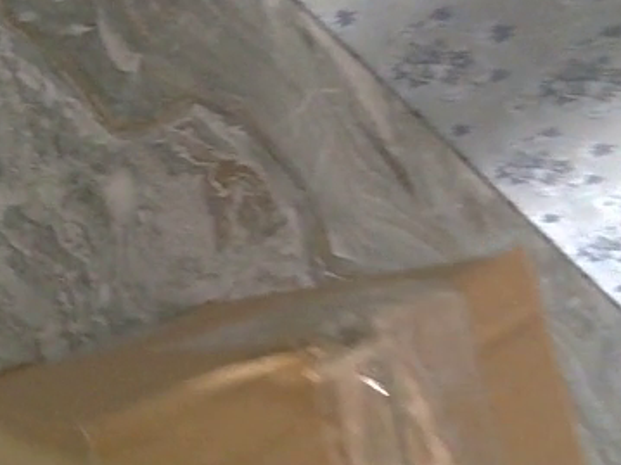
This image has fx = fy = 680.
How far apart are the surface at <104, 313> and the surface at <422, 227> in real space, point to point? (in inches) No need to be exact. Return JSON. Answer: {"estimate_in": 9}
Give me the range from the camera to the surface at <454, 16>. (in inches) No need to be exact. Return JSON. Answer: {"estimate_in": 16}
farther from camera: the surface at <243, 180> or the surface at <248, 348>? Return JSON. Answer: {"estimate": "surface at <243, 180>"}
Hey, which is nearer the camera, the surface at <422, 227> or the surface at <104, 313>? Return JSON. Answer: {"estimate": "surface at <104, 313>"}
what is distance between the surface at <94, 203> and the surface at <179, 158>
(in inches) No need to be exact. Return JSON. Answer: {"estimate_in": 2}
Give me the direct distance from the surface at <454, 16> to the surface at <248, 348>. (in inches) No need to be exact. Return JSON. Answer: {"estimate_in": 12}
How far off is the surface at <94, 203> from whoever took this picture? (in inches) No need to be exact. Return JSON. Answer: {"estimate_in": 11}
